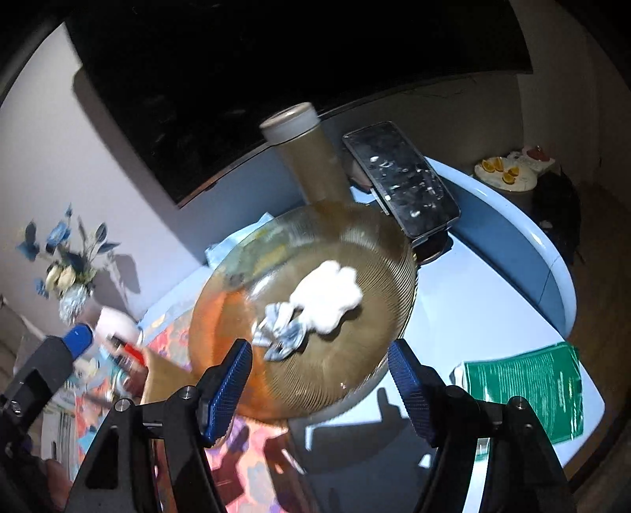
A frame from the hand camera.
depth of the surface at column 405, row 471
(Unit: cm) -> Approximately 15.1 centimetres
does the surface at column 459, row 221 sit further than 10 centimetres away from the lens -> Yes
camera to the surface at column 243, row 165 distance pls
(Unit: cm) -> Approximately 41.6 centimetres
